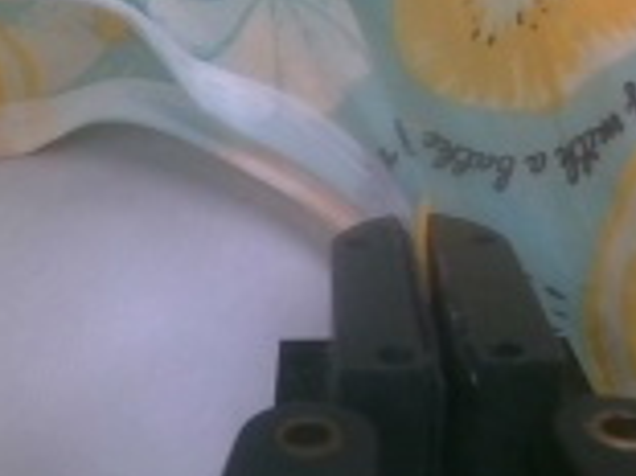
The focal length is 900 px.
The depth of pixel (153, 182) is 5 inches.
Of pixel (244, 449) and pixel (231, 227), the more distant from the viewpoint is pixel (231, 227).
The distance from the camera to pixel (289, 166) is 4 inches.
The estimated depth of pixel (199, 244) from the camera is 5 inches.
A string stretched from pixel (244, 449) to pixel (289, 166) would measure 2 inches.
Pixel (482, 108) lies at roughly 4 inches from the camera.
